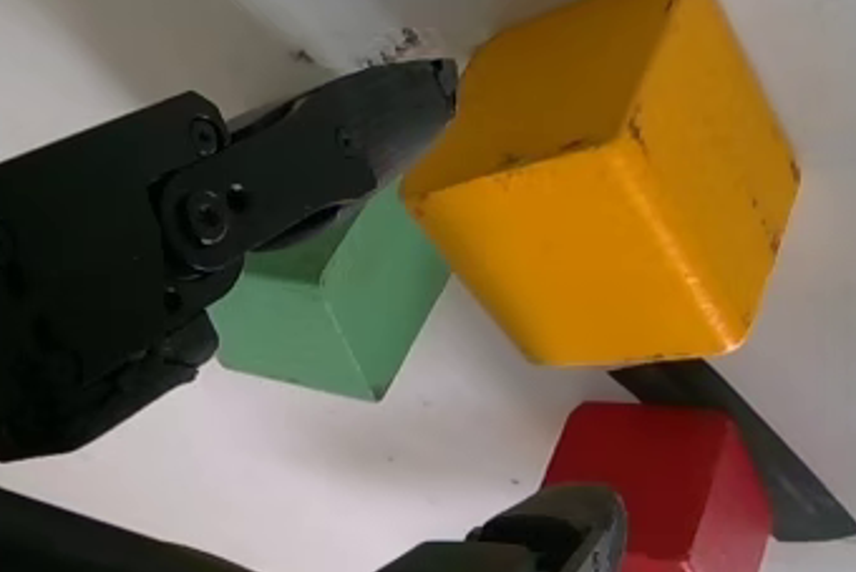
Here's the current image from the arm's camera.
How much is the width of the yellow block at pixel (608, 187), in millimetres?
around 63 millimetres
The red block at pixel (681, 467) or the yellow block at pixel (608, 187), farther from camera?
the red block
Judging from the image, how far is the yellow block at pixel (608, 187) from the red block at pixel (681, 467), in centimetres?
around 12.5 centimetres
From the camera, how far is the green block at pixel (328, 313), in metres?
around 0.215 metres
